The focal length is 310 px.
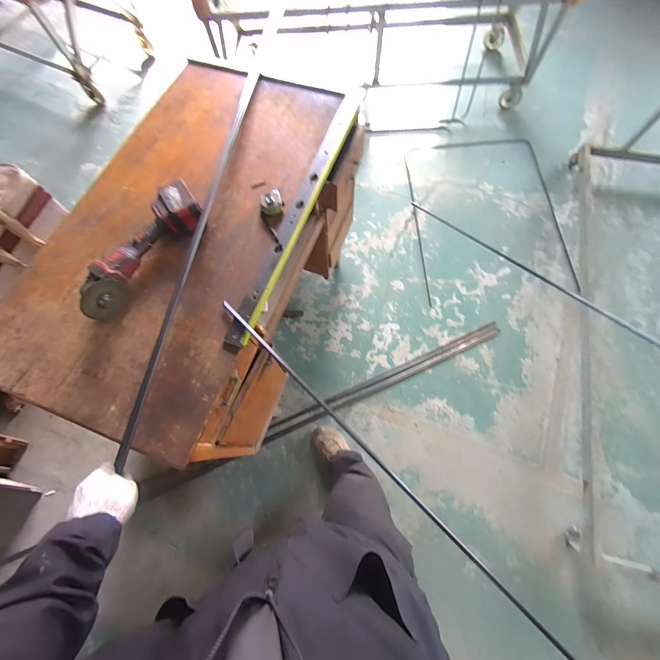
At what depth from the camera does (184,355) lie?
2.371 ft

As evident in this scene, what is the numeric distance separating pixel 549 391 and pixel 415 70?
192.9 cm

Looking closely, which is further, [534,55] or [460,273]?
[534,55]

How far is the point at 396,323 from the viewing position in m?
1.543

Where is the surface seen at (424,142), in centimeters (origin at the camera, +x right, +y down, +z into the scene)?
(63.3, -125.7, 207.9)

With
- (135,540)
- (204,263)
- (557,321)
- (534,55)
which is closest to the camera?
(204,263)

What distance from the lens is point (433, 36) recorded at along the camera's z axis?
1.700 meters

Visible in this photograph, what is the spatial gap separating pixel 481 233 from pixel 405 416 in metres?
1.090

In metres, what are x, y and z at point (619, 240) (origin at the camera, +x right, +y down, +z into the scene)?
(1.559, -0.482, 1.671)

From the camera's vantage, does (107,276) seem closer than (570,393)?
Yes

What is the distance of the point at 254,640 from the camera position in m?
0.247

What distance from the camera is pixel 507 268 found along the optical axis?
1.614 m

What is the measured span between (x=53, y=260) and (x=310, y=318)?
0.984 m

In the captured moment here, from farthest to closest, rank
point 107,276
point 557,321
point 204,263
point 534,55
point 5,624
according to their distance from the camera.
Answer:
point 534,55, point 557,321, point 204,263, point 107,276, point 5,624

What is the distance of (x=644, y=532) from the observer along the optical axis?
120.4cm

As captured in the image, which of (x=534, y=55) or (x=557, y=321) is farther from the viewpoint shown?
(x=534, y=55)

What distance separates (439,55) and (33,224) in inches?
88.07

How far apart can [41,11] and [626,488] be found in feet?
12.319

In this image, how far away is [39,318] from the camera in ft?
2.516

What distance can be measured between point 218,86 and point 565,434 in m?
1.909

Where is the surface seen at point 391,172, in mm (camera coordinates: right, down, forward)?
(376, -958, 1886)

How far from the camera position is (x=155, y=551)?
1.245 meters

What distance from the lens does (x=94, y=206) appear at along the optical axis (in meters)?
0.842
